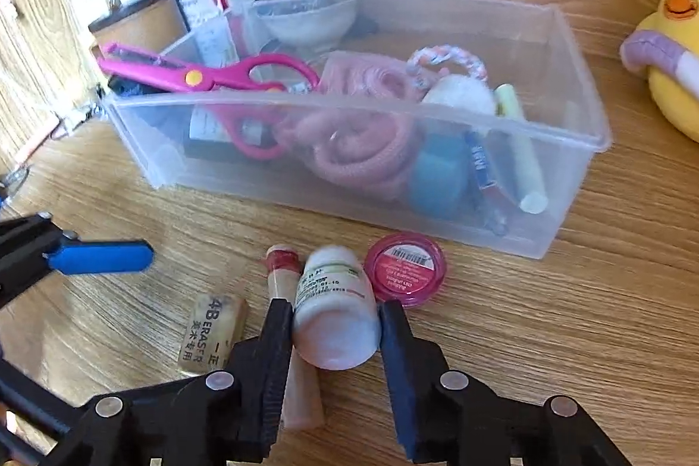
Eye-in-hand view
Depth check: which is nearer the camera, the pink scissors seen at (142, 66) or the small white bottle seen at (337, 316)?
the small white bottle
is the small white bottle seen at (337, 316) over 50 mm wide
nope
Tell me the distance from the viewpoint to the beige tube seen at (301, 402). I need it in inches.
around 4.7 in
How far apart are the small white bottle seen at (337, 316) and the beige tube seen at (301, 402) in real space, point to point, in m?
around 0.040 m
